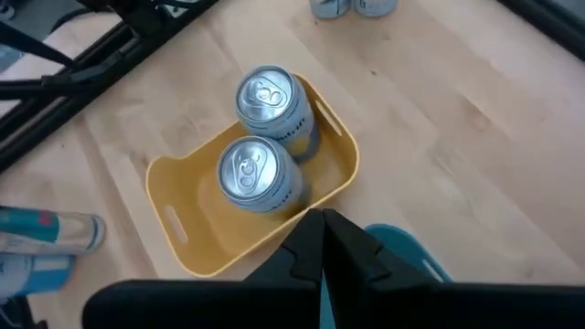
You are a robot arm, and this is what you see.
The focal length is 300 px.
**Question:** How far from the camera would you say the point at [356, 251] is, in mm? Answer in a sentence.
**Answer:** The picture puts the point at [356, 251] at a depth of 71 mm.

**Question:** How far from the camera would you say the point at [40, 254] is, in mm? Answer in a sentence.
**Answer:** The picture puts the point at [40, 254] at a depth of 348 mm.

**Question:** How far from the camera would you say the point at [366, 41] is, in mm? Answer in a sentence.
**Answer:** The picture puts the point at [366, 41] at a depth of 383 mm.

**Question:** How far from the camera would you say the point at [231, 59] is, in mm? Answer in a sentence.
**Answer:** The picture puts the point at [231, 59] at a depth of 426 mm.

